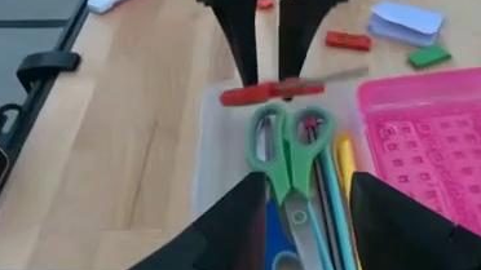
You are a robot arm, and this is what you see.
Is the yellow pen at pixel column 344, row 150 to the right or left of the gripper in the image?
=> right
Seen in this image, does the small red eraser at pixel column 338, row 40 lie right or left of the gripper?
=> right
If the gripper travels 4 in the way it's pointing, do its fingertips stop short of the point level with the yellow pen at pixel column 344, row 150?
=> Yes
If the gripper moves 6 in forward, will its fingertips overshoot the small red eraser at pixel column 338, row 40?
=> No
